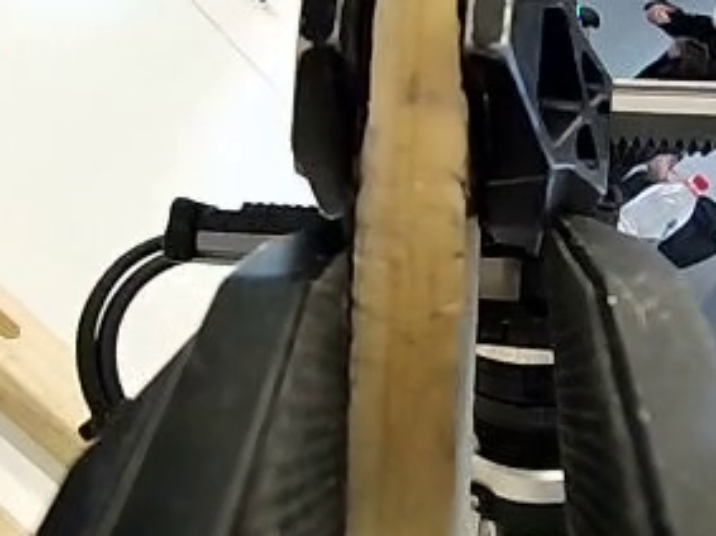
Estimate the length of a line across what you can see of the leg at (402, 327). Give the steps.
Actual size ≈ 1.3 cm
Edge pixels: (352, 325), (473, 330)
Apparent size = √((473 - 352)² + (330 - 325)²) = 121 px
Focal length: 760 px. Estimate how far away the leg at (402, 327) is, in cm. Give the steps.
Distance from the camera = focal length × actual size / apparent size = 760 × 1.3 / 121 = 8.2 cm
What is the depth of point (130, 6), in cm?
72.4
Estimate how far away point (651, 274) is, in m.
0.074
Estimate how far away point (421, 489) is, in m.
0.082
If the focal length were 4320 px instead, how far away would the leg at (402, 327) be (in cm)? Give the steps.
Distance from the camera = focal length × actual size / apparent size = 4320 × 1.3 / 121 = 46.4 cm
